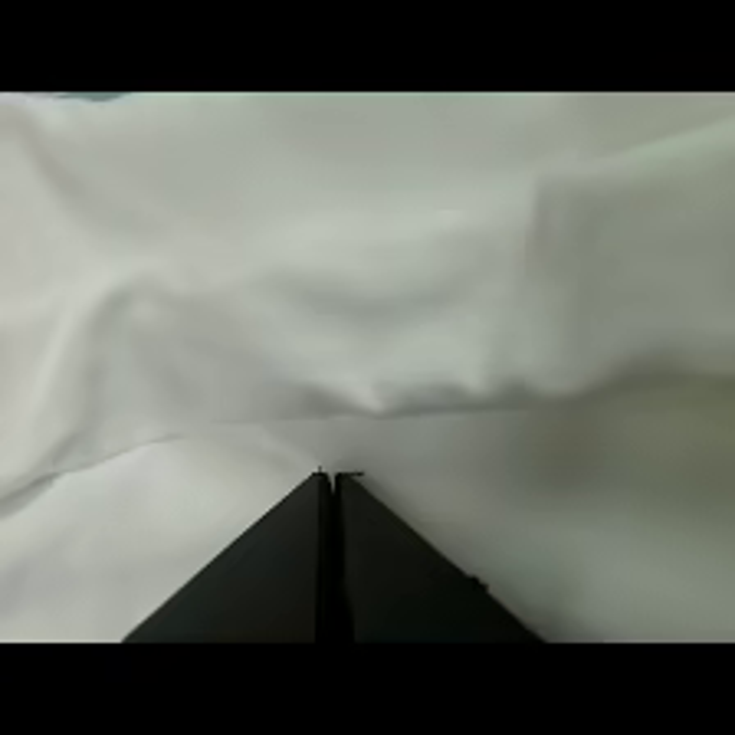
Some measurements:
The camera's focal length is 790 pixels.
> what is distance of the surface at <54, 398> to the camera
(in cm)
20cm.
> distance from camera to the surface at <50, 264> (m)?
Depth: 0.19m.
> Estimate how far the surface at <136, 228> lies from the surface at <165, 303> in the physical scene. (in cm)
About 2cm apart.
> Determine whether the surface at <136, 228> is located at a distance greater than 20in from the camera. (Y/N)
N
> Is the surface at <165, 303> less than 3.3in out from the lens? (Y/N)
N
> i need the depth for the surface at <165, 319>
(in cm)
The depth is 21cm.
